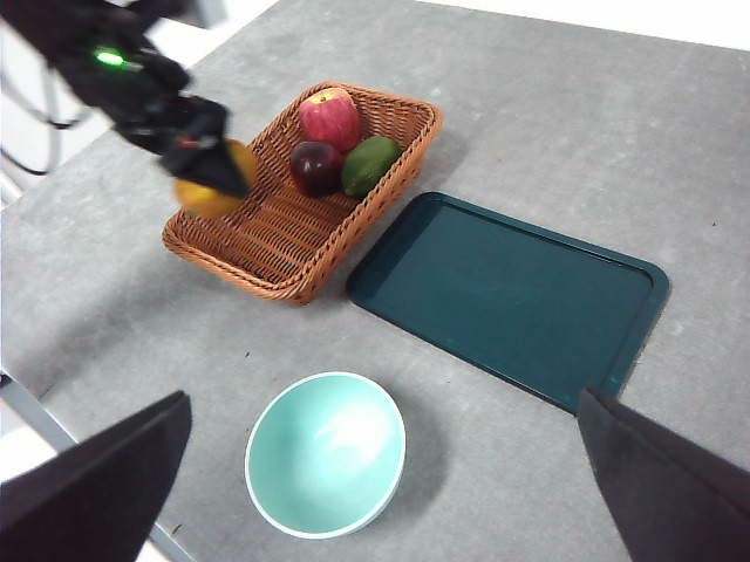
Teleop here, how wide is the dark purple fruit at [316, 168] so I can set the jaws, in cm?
About 5.4 cm
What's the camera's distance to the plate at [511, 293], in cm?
About 49.0 cm
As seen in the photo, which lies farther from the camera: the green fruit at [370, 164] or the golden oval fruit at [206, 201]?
The green fruit
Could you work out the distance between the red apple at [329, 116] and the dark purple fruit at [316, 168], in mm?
About 70 mm
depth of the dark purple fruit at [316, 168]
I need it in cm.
About 56.6 cm
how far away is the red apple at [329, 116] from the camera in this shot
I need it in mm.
About 593 mm
